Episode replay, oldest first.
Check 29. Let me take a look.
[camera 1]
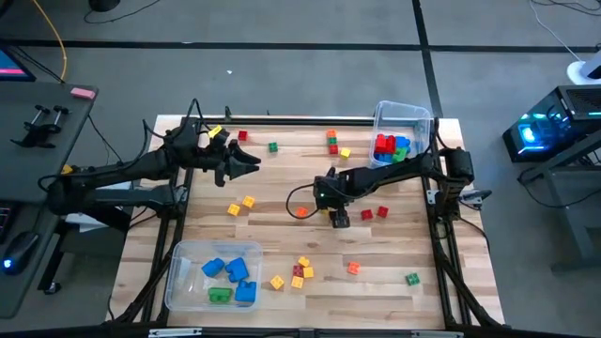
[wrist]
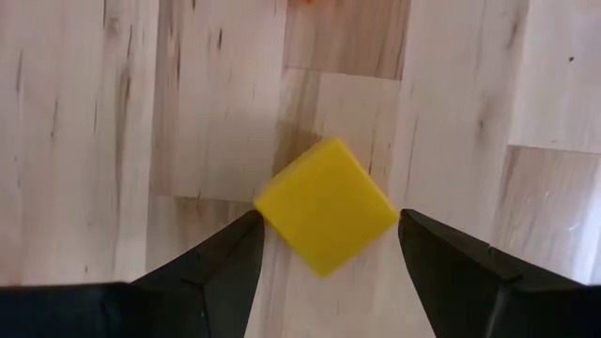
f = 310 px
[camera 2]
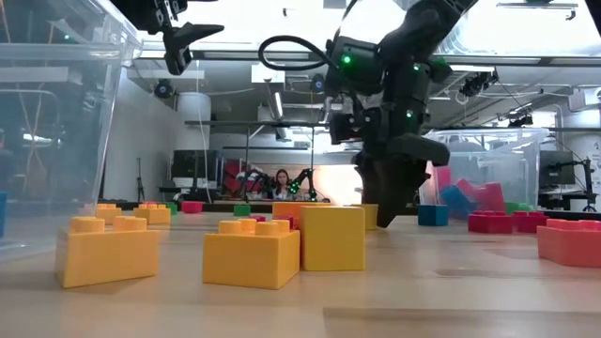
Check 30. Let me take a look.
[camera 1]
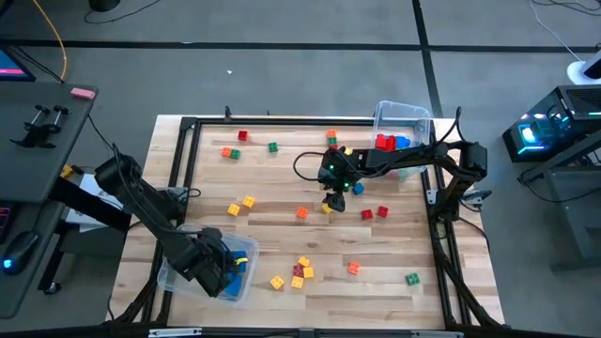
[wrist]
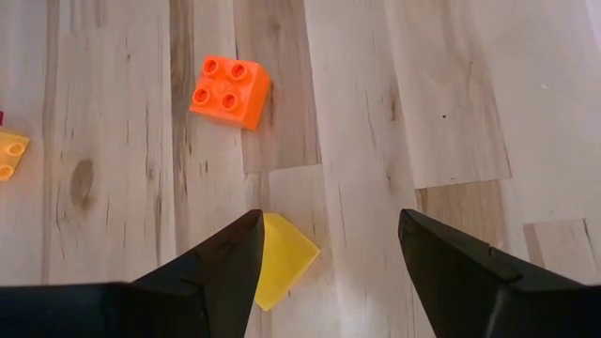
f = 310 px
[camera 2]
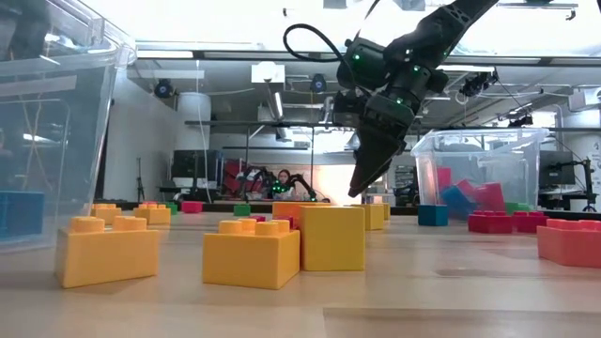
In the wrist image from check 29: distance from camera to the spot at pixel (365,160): 11.4 centimetres.
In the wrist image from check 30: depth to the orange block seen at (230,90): 15.8 centimetres.
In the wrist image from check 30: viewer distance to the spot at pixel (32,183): 19.9 centimetres.
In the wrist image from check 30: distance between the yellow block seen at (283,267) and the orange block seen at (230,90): 9.2 centimetres.
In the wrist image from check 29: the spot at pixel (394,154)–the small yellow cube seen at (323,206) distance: 4.4 centimetres.
